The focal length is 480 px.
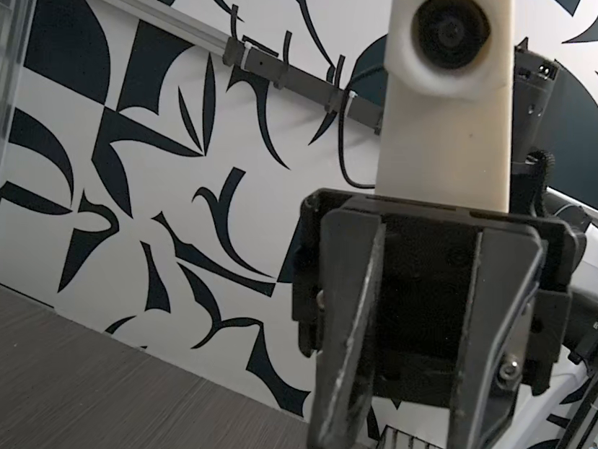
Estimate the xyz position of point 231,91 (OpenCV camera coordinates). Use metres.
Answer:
(-0.087, -0.182, 0.771)

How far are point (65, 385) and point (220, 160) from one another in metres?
0.349

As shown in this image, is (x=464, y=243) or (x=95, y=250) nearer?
(x=464, y=243)

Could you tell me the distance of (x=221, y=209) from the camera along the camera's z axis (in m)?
0.808

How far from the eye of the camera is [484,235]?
14.8 centimetres

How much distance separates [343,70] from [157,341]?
51.6 centimetres

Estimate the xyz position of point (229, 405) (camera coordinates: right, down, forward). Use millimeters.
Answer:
(-94, 251, 746)

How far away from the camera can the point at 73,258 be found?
890 millimetres

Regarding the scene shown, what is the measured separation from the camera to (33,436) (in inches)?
23.92

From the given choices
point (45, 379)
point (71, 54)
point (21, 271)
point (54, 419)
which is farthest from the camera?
point (21, 271)

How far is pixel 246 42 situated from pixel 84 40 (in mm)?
251

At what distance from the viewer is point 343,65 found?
2.179 feet

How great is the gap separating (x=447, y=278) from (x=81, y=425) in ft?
1.967

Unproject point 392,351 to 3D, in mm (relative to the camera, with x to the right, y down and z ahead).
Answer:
(35, 44, 173)

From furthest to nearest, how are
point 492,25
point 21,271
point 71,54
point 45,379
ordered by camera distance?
1. point 21,271
2. point 71,54
3. point 45,379
4. point 492,25

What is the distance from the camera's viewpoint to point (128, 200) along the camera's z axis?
0.846 m

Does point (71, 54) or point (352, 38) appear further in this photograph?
point (71, 54)

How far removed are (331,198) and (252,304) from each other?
0.651m

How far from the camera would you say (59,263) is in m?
0.897

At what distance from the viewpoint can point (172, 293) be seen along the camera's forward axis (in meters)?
0.855

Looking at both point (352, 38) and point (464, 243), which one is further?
point (352, 38)

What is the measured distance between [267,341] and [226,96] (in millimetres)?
363

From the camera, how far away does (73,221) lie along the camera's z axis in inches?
34.56
